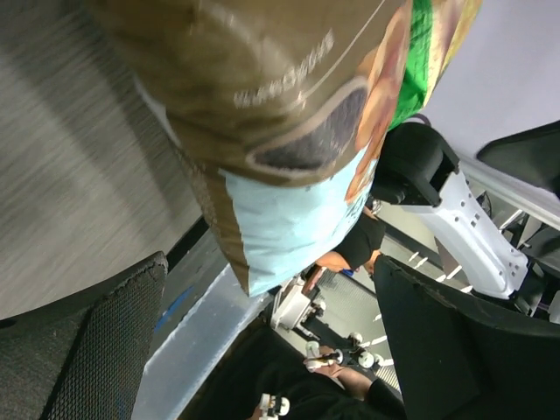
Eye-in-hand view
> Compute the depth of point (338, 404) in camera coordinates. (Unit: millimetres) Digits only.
1058
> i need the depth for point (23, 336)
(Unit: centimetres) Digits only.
6.1
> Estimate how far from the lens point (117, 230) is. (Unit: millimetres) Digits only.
191
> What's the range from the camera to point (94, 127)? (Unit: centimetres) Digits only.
13.8
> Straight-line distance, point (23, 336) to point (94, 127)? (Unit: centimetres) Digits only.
10.0
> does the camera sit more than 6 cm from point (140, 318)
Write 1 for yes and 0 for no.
1
